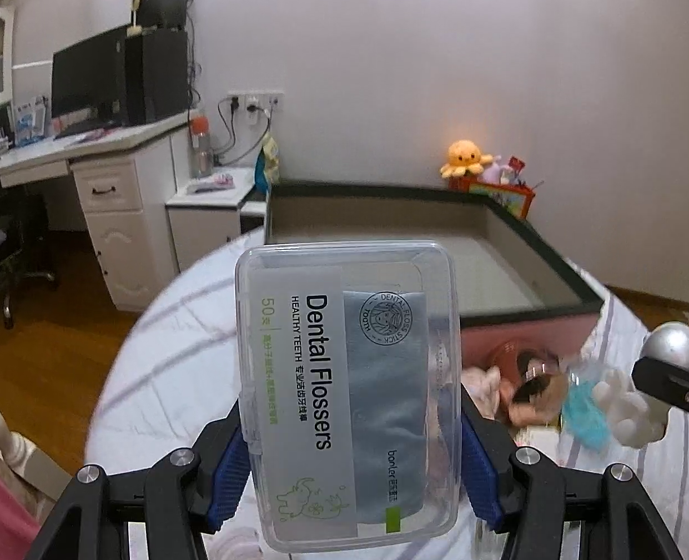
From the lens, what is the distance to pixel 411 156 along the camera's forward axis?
1363mm

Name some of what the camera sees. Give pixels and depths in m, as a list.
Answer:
- open pink storage box (527,330): 0.226 m
- round quilt-covered bed (165,358): 0.222 m

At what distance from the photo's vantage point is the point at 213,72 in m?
1.177

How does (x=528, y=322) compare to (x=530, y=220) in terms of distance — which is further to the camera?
(x=530, y=220)

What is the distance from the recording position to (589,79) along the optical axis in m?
1.044

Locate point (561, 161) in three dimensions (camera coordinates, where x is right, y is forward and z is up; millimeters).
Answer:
(998, 1294, 566)

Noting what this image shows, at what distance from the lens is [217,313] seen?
26.8 centimetres

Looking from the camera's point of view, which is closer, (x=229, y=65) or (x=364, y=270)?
(x=364, y=270)

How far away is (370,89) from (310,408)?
1392mm

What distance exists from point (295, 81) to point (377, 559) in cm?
144.8

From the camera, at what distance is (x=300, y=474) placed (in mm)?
78

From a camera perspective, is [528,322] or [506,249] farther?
[506,249]

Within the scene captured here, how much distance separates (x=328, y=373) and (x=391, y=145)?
140.4 centimetres

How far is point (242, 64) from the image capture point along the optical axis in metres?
1.161

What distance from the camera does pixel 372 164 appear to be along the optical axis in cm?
139.5

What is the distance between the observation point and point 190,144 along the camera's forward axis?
48.26 inches

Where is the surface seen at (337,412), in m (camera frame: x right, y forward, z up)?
(-0.002, 0.081, -0.033)

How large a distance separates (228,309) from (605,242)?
1.974 metres
